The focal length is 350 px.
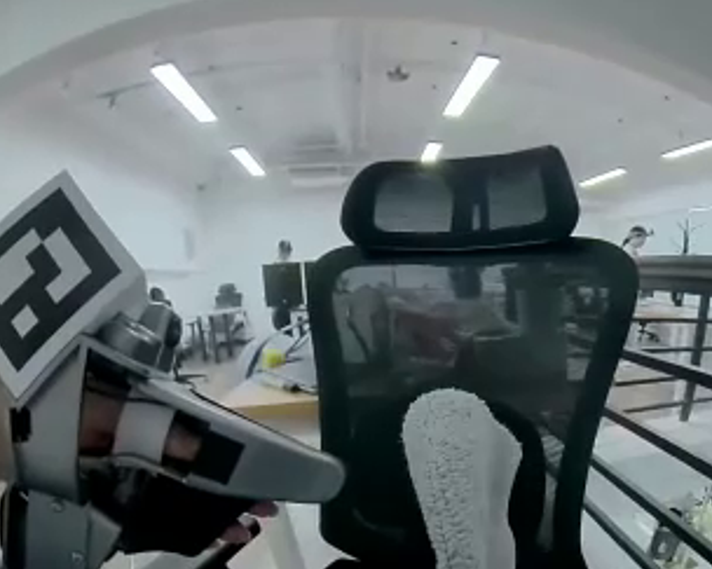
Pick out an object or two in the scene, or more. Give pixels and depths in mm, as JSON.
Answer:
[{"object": "white textured cloth", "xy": [455, 506], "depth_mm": 82}]

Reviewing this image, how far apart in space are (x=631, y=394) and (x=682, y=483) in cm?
65.2

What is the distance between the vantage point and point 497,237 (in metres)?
0.501

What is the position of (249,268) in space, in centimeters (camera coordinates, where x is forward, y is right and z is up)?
(644.8, -180.7, 31.5)

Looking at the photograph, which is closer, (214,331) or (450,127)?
(450,127)

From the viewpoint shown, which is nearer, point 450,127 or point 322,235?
point 450,127

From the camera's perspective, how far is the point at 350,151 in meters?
5.864

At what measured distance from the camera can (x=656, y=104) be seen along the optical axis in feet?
10.288

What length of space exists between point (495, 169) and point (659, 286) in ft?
1.466

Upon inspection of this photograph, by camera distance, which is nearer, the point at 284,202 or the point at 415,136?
the point at 415,136

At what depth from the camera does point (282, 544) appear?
25.18 inches

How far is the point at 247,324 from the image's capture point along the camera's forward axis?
20.494 ft

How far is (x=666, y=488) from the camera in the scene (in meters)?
1.194

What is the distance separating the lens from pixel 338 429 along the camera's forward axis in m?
0.556

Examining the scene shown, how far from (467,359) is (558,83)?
4.249 m

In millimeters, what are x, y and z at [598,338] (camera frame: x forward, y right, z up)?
(391, 313, -54)

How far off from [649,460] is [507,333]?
1.664 meters

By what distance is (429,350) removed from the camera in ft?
1.686
